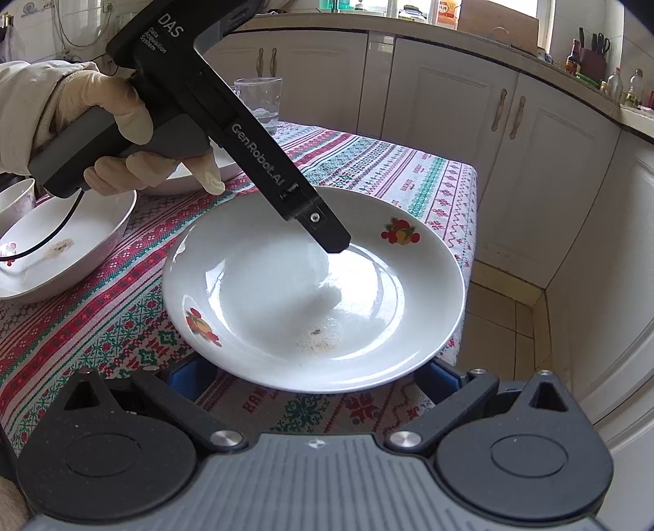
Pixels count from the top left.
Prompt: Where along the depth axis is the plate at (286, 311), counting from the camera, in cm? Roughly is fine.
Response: Roughly 16 cm

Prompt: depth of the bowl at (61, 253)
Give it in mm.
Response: Roughly 209 mm

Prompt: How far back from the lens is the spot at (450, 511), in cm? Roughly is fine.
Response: Roughly 4 cm

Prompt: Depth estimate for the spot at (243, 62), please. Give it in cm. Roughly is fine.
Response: Roughly 92 cm

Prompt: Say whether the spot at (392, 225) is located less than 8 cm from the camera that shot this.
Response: No

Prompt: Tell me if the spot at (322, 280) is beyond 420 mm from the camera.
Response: No

